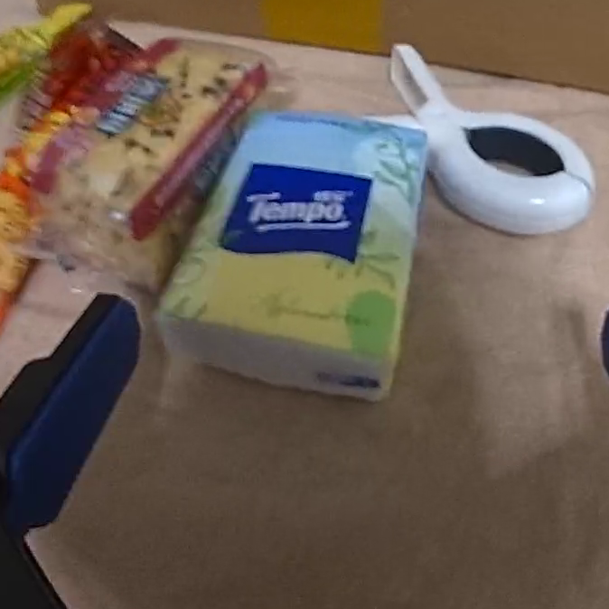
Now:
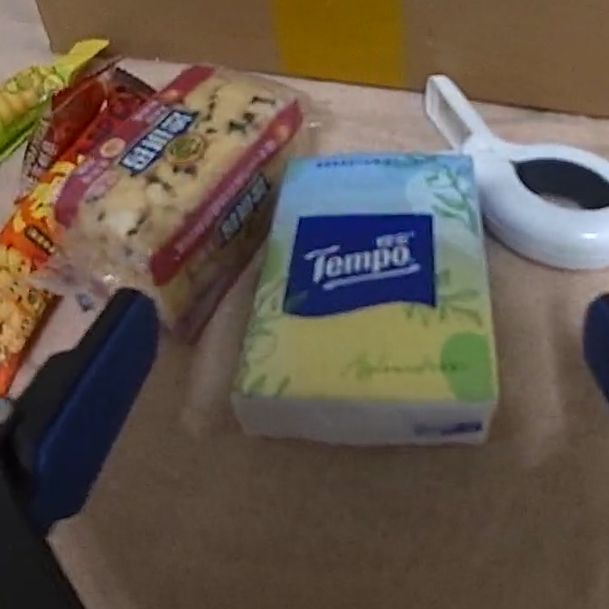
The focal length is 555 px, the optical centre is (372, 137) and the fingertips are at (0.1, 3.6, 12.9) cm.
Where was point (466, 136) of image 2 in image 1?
[423, 102]
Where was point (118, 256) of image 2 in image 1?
[101, 219]
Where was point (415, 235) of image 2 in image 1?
[352, 195]
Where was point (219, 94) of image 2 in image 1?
[190, 63]
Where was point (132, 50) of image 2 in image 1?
[120, 12]
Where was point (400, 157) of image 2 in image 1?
[356, 122]
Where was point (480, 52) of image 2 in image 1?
[453, 22]
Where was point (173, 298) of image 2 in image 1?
[154, 255]
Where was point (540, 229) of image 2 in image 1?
[486, 193]
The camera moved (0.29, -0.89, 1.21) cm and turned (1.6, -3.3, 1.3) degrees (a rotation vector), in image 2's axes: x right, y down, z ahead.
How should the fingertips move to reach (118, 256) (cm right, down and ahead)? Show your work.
In image 1: (101, 219)
Lens distortion: too large to triangulate
Depth: about 11.0 cm
Right of the camera: about -5.5 cm
Down from the camera: about 2.6 cm
From the fingertips = (right, down, depth) - fingertips = (-5.5, 2.6, 11.0) - (0.1, 3.6, 12.9) = (-5.6, -1.0, -1.9) cm
Would the fingertips close on that exact spot? no
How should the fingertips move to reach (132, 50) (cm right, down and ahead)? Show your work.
In image 1: (120, 12)
Lens distortion: too large to triangulate
Depth: about 23.5 cm
Right of the camera: about -11.0 cm
Down from the camera: about -4.0 cm
From the fingertips = (right, down, depth) - fingertips = (-11.0, -4.0, 23.5) - (0.1, 3.6, 12.9) = (-11.1, -7.6, 10.6) cm
Would the fingertips close on that exact spot? no
